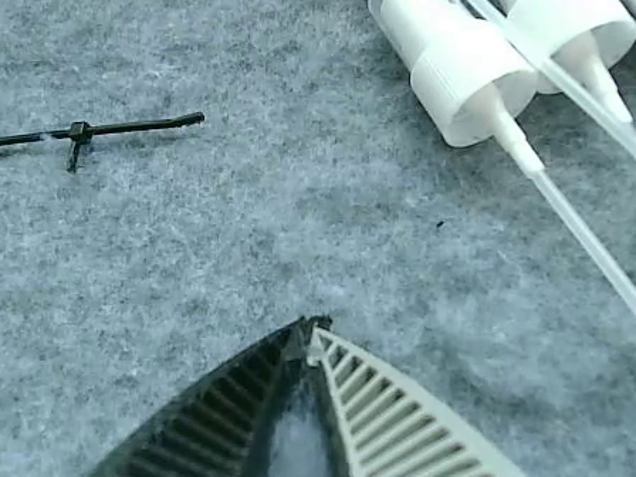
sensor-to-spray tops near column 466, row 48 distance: 5.4in
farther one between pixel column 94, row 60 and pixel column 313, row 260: pixel column 94, row 60
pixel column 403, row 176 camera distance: 6.0in
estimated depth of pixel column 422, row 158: 6.0in
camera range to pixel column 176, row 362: 5.9in
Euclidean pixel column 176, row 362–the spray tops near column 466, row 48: 3.8in
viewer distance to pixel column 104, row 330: 6.2in
